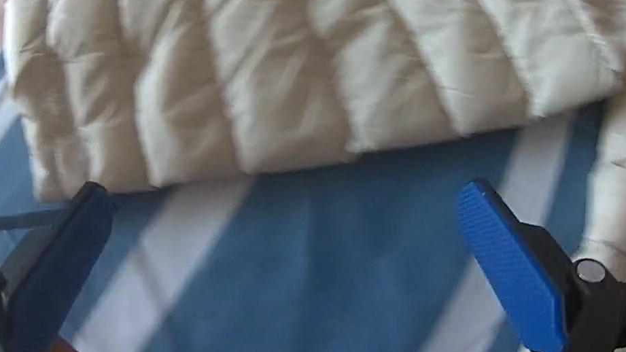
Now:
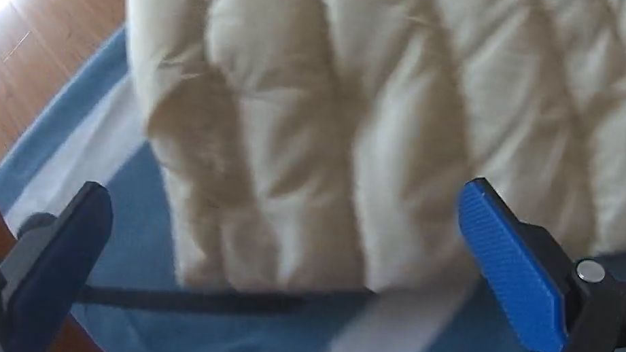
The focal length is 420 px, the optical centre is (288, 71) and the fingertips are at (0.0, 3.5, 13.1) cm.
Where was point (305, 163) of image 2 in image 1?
[103, 99]
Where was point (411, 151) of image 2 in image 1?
[169, 79]
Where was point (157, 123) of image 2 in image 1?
[17, 88]
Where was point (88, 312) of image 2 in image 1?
out of view
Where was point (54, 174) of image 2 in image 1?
out of view
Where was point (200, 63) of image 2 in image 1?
[42, 47]
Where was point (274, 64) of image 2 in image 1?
[84, 39]
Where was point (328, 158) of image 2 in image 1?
[118, 94]
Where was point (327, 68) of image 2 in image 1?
[118, 37]
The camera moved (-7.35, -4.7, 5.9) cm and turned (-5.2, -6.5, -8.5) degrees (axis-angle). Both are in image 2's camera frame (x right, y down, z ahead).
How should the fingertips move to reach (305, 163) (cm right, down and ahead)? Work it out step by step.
Match in image 1: (103, 99)
Lens distortion: too large to triangulate
Estimated depth ≈ 14.0 cm
Right of the camera = (x - centre x) · depth / focal length = (305 - 288) · 14.0 / 420 = 0.6 cm
Down from the camera = (y - centre y) · depth / focal length = (163 - 71) · 14.0 / 420 = 3.1 cm
Offset = (right, down, depth) - fingertips = (0.6, 3.1, 14.0) - (0.0, 3.5, 13.1) = (0.6, -0.4, 0.9) cm
Between the fingers? maybe
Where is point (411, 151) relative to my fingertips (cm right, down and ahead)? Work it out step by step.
Match in image 1: (169, 79)
Lens distortion: small
With the camera's turn undone = (169, 79) rotated by (5.2, 6.5, 8.5) degrees = (221, 27)
Disparity in x = 221 - 411 = -190 px
Pixels from centre = 221 - 288 = -67 px
Depth = (focal length · move right - pixels from centre · move ahead) / disparity = (420 · (-7.35) - (-67) · 5.9) / (-190) = (-3087 - (-395.3)) / (-190) = -2691.7 / (-190) = 14.2 cm
Right of the camera ≈ 4.3 cm
Down from the camera ≈ 2.8 cm
Offset = (right, down, depth) - fingertips = (4.3, 2.8, 14.2) - (0.0, 3.5, 13.1) = (4.3, -0.7, 1.1) cm
Between the fingers? maybe
